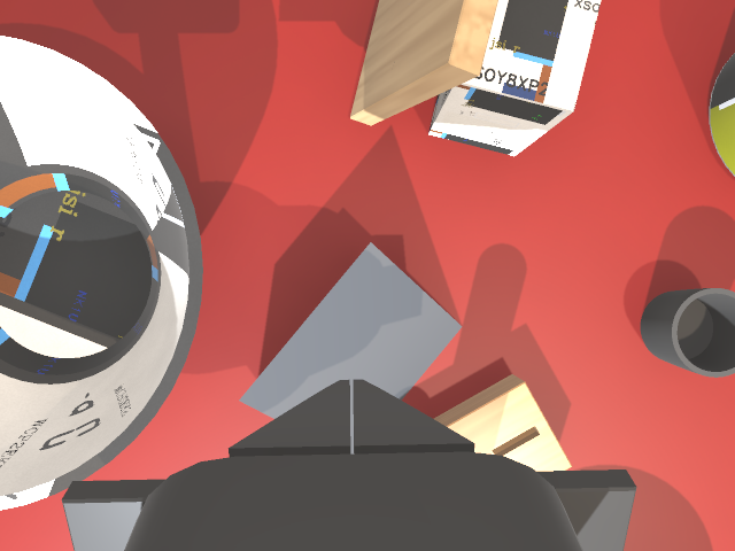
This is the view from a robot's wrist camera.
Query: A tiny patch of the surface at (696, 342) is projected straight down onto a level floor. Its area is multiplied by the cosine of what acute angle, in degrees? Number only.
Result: 0
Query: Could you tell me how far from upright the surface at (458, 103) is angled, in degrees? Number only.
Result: 0
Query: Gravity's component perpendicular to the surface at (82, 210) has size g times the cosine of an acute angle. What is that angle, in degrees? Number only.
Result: 0
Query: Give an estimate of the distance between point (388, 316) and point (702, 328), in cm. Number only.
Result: 14
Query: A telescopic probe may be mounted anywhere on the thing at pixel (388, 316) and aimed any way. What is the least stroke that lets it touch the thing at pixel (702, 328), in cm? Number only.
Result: 8
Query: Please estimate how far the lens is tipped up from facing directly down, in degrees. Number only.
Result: 1
